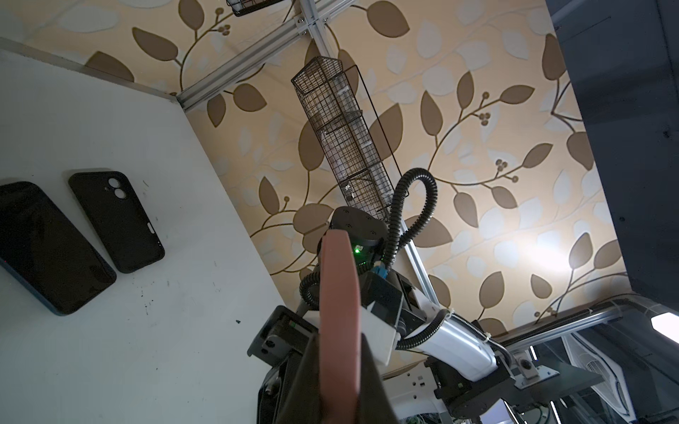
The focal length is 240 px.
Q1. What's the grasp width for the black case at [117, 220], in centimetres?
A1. 7.7cm

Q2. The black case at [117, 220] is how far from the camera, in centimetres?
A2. 36.1cm

